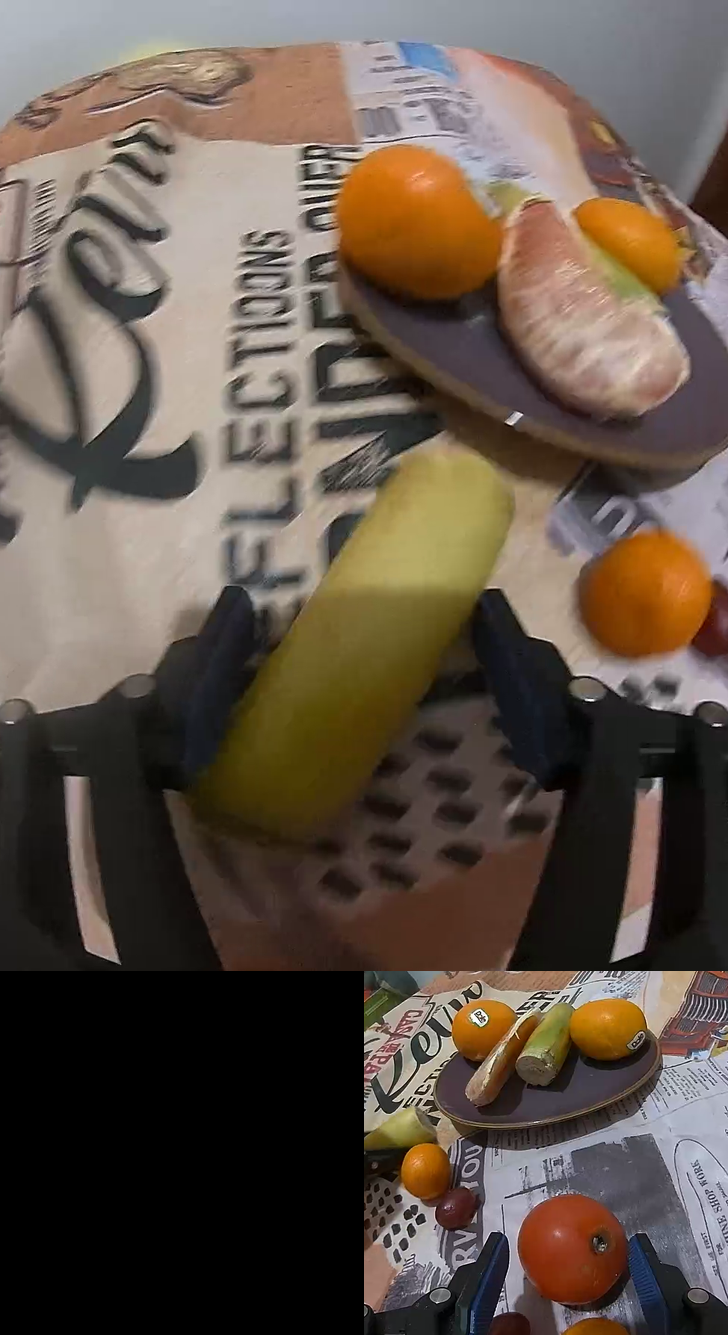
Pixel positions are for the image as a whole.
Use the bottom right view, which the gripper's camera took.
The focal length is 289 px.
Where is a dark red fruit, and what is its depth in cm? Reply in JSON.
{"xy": [455, 1207], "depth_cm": 15.9}
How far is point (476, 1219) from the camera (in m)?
0.17
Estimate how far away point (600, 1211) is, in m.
0.12
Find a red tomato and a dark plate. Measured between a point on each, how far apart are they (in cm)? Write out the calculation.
Red tomato: pixel (571, 1248), depth ≈ 10.7 cm
Dark plate: pixel (555, 1114), depth ≈ 18.3 cm
Offset in the image plane ≈ 6.7 cm
Depth offset = 18.3 − 10.7 = 7.6 cm
Distance = √(offset in the image plane² + depth offset²) = √(6.7² + 7.6²) = 10.1 cm
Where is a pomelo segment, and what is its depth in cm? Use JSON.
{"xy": [505, 1058], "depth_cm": 19.6}
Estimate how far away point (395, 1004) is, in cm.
120.3
